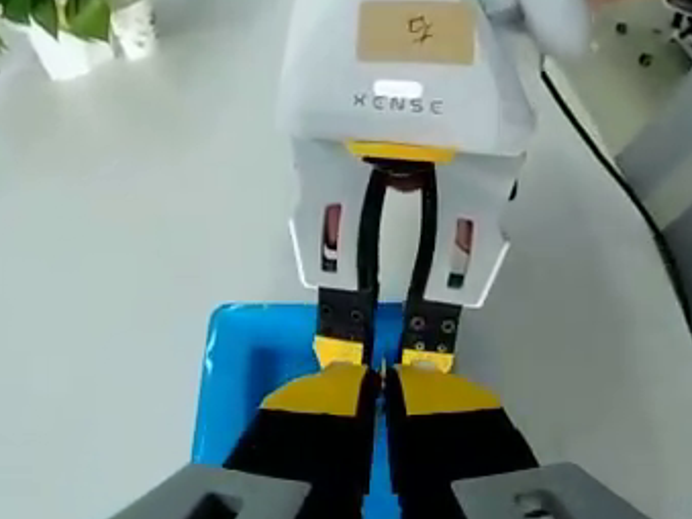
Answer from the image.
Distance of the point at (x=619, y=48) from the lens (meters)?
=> 1.686 meters, roughly.
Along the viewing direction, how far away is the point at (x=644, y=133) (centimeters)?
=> 30.1 centimeters, roughly.
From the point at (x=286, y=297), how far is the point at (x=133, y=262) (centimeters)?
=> It comes to 12.6 centimeters.
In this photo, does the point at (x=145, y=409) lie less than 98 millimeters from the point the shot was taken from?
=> no
